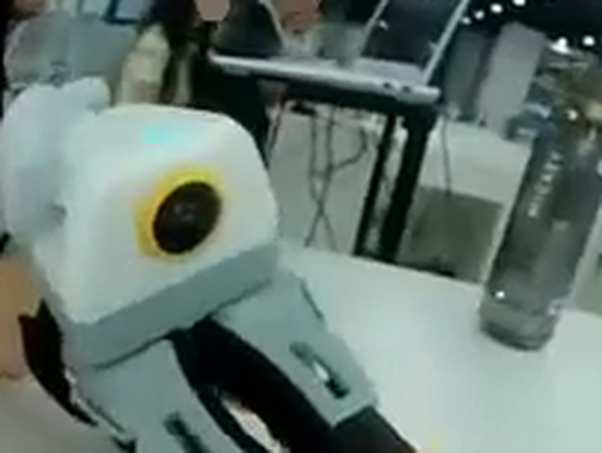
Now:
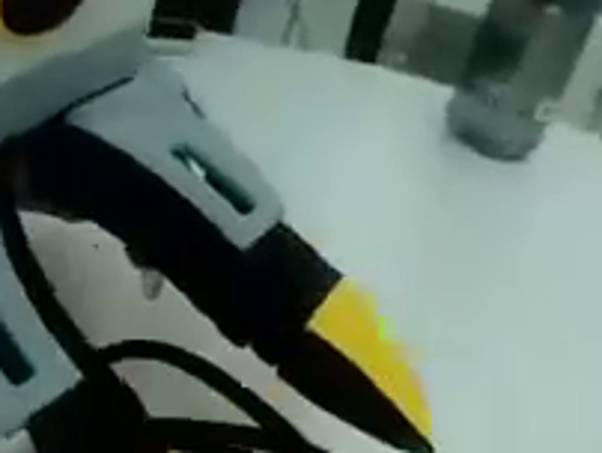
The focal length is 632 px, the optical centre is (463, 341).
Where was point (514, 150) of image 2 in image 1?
[533, 342]
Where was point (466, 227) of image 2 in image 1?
[506, 406]
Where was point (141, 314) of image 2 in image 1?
out of view
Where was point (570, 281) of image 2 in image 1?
[589, 441]
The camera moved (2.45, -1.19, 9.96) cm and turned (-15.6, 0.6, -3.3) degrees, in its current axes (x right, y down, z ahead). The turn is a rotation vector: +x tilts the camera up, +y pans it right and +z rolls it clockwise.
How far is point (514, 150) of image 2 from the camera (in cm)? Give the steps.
Match in image 1: (533, 342)
Lens distortion: too large to triangulate
Depth by eye ≈ 43.0 cm
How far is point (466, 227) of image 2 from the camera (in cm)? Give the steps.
Match in image 1: (506, 406)
Lens distortion: small
Corrected for the turn = (506, 406) rotated by (15.6, -0.6, 3.3) degrees = (501, 235)
Shift in x = 501 − 466 = 35 px
Pixels from centre = 501 − 463 = 38 px
Depth = (focal length × move right − pixels from centre × move ahead) / shift = (632 × 2.45 − 38 × 9.96) / 35 = (1548.4 − 378.48) / 35 = 1169.92 / 35 = 33.4 cm
